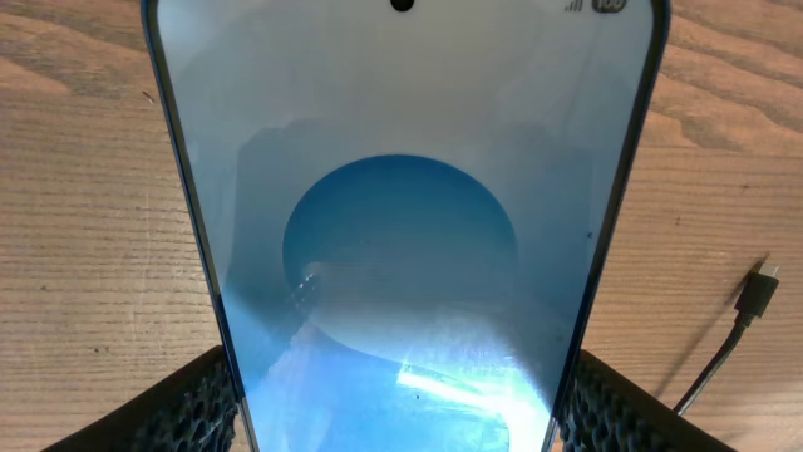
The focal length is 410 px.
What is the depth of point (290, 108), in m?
0.064
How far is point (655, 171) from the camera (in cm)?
18.7
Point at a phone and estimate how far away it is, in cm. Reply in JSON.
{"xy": [405, 131], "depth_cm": 6.5}
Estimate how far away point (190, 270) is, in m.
0.161
